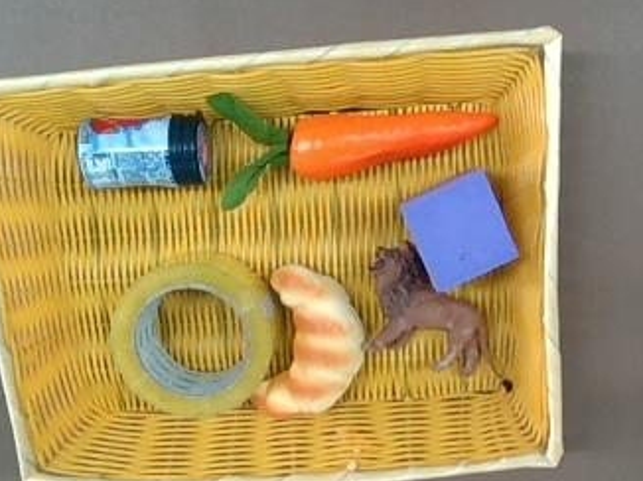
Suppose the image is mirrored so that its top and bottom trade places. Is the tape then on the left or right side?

left

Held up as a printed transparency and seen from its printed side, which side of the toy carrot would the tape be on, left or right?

left

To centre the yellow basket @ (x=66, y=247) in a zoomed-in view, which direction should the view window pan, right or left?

left

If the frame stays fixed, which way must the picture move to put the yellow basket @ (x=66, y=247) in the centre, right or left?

right

